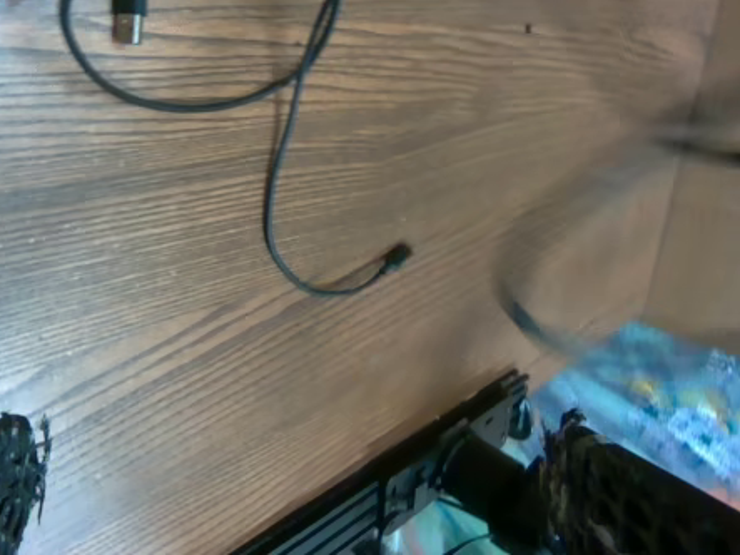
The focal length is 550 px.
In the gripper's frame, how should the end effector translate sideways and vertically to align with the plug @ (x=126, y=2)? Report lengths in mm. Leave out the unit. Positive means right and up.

[-79, 67]

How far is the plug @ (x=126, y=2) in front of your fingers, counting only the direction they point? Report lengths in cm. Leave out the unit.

20.0

